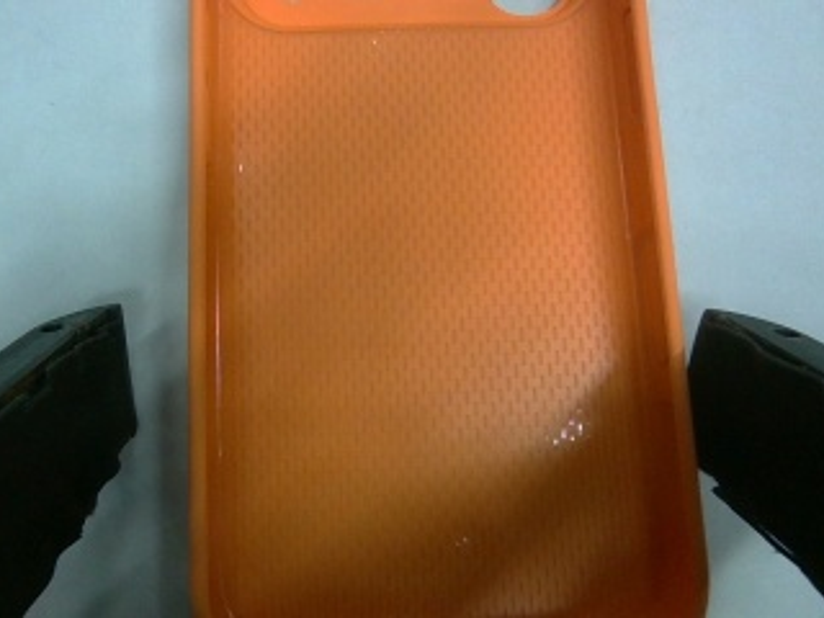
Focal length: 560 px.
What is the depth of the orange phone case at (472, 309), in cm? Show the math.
Real span ≈ 7.7 cm
Opposite edges: (191, 309), (678, 309)
Span in pixels = 678 - 191 = 487 px
Depth = focal length · real span / span in pixels = 560 · 7.7 / 487 = 8.9 cm
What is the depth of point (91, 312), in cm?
8.0
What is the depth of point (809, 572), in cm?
6.5
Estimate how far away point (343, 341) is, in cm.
8.6
